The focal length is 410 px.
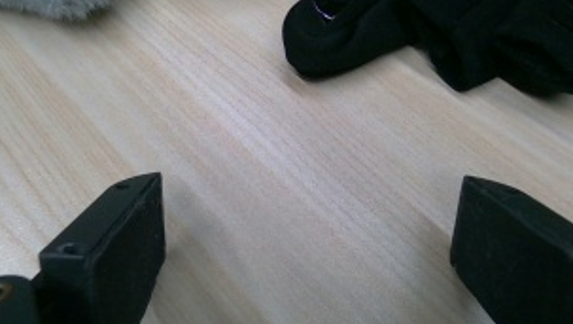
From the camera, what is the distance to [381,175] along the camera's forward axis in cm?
11.7

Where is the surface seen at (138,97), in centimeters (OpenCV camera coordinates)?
(-4.6, -2.0, 12.7)

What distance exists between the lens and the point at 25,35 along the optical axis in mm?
138

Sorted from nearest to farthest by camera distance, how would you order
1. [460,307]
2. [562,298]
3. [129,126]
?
[562,298]
[460,307]
[129,126]

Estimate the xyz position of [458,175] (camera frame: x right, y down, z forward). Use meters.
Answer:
(0.048, 0.004, 0.118)

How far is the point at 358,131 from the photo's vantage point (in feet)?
0.406

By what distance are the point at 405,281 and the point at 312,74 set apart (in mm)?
67

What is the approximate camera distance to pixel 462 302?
0.333 ft

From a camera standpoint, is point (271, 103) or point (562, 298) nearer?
point (562, 298)

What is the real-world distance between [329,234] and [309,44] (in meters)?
0.057

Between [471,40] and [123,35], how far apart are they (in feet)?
0.369

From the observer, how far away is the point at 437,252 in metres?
0.107

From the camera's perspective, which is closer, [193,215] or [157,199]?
[157,199]

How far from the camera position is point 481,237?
8.2 cm

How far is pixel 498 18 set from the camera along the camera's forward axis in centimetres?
13.1

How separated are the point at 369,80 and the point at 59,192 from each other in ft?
0.322

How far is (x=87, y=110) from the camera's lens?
0.405ft

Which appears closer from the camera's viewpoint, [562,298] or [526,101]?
[562,298]

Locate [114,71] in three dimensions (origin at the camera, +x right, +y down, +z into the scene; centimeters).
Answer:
(-5.6, -3.0, 13.1)

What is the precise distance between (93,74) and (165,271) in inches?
2.77

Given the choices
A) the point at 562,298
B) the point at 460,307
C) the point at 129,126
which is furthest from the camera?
the point at 129,126

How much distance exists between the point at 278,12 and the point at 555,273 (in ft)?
0.383

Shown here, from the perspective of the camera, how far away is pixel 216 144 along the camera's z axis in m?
0.120
